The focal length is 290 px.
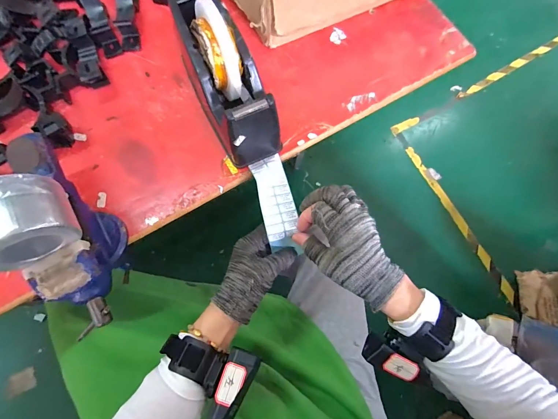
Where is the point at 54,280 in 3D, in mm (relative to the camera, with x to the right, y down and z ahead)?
(-197, 62, 257)

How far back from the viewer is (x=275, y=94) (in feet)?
1.398

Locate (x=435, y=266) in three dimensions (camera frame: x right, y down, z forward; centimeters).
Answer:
(63.7, 23.3, 118.9)

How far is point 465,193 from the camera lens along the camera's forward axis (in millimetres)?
1498

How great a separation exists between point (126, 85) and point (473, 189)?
1.581m

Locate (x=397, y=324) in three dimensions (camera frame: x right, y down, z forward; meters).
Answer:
(0.126, 0.123, 0.312)

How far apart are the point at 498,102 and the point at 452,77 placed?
23.3cm

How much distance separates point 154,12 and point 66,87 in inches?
7.12

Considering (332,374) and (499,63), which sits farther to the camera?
(499,63)

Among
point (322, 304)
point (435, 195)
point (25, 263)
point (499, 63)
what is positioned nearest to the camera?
point (25, 263)

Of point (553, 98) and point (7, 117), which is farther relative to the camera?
point (553, 98)

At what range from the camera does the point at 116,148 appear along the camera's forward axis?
0.396 m

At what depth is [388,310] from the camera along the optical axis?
11.96 inches

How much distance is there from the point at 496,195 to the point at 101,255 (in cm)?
160.8

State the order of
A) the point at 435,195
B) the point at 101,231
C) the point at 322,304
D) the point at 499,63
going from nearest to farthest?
the point at 101,231 → the point at 322,304 → the point at 435,195 → the point at 499,63

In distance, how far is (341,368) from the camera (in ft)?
1.553

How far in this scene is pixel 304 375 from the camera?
460 millimetres

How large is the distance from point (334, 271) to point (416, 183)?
3.472ft

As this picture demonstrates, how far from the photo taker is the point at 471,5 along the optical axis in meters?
1.457

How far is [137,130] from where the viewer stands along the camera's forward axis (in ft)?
1.315

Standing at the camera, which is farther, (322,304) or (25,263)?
(322,304)

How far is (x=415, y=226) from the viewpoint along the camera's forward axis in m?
1.228

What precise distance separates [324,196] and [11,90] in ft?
1.424
